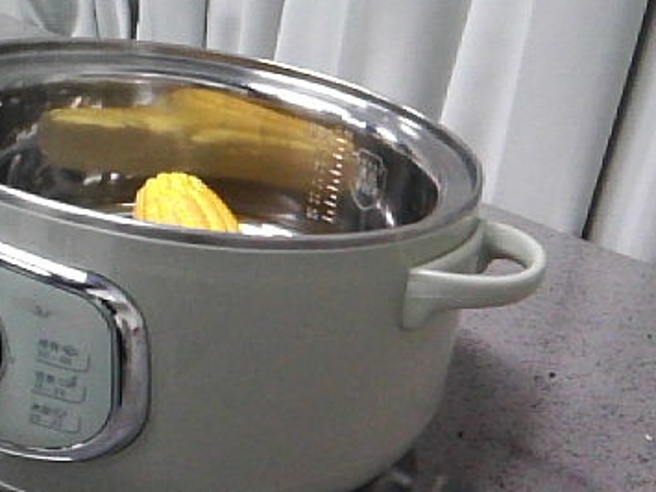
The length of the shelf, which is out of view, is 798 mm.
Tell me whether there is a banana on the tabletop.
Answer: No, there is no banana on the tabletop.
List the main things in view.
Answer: Pot, corn, curtain, table
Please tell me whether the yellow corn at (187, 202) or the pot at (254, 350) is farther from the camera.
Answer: Probably the yellow corn.
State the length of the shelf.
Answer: 798 mm
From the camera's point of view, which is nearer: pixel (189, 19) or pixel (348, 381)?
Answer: Pixel (348, 381), by the look of it.
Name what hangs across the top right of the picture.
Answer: It is a pale curtain.
